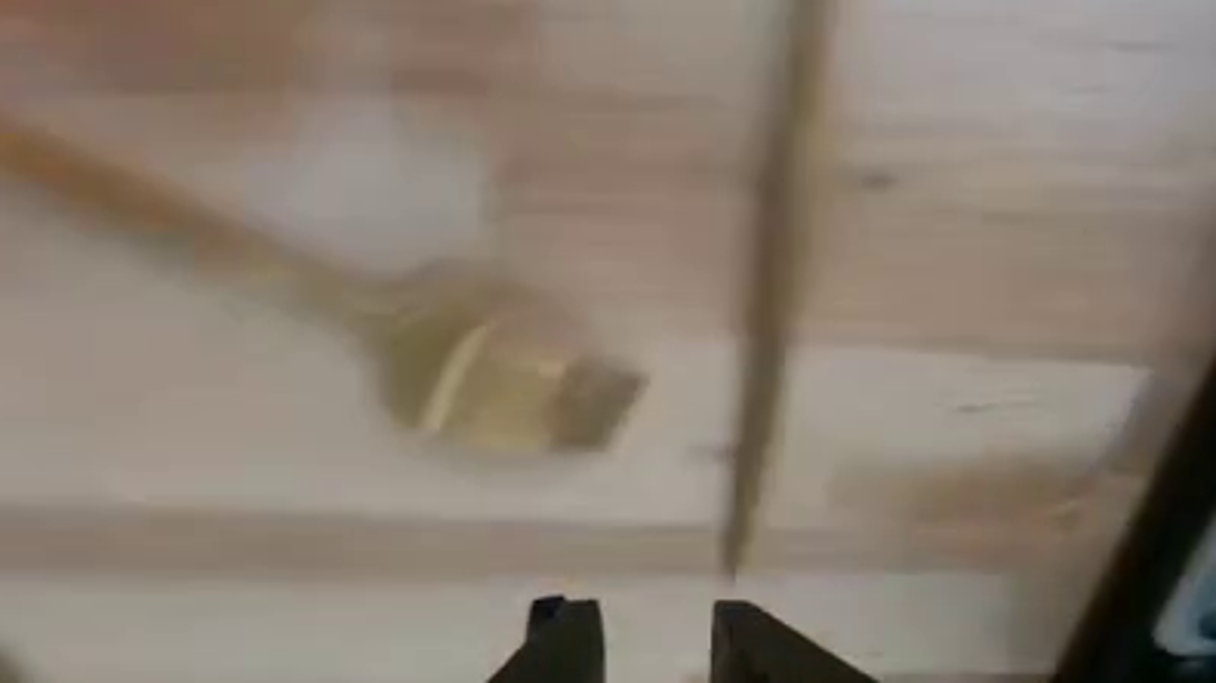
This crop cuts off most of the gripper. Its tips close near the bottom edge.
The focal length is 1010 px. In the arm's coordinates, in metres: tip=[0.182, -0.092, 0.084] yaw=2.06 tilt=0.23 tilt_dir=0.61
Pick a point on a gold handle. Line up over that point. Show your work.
Gold handle: pixel (774, 244)
Where the gripper would land: (626, 302)
Offset right in the image ≈ 0.027 m
Offset up in the image ≈ 0.010 m
Image right, in the arm's axes = (cos(yaw), sin(yaw)) = (cos(2.06), sin(2.06)) = (-0.470, 0.883)
Image up, in the arm's axes = (-sin(yaw), cos(yaw)) = (-0.883, -0.470)
Move = offset right × image right + offset up × image up = 0.027 × (-0.470, 0.883) + 0.010 × (-0.883, -0.470) = (-0.022, 0.019) m
Goal = tip + move = (0.182, -0.092) + (-0.022, 0.019) = (0.160, -0.073) m
Distance to move = √((-0.022)² + 0.019²) = 0.029 m
Lined up before moving (within 0.02 m)? 0.029 ≥ 0.02, so no
